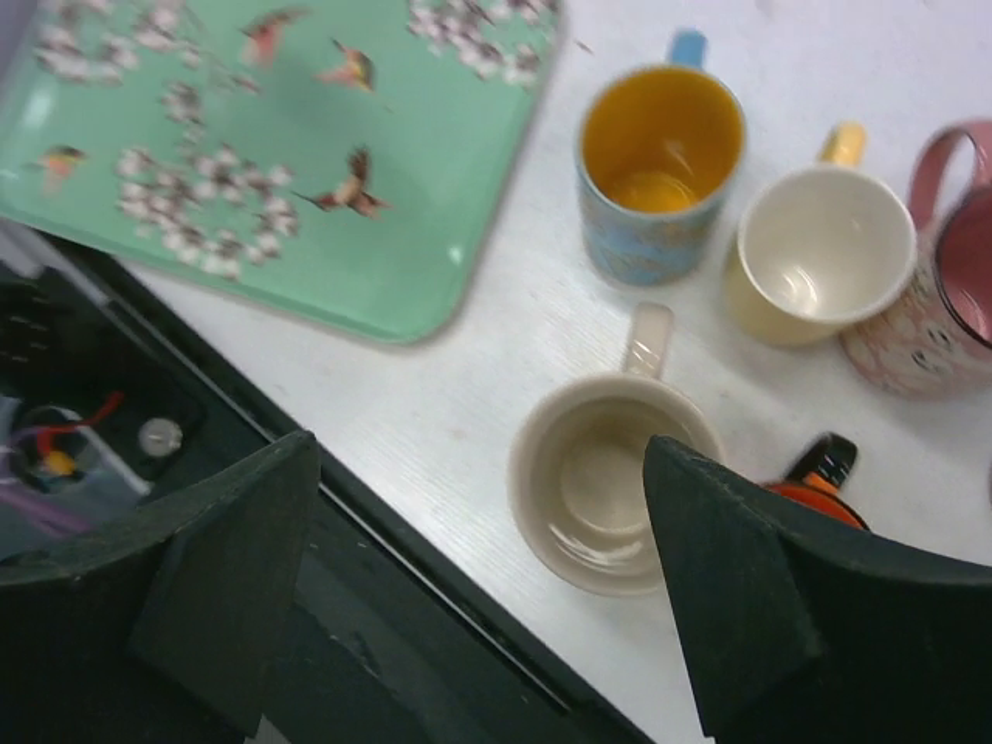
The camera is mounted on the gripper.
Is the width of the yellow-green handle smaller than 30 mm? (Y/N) Y
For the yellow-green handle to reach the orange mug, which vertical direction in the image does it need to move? Down
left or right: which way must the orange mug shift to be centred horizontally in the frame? Left
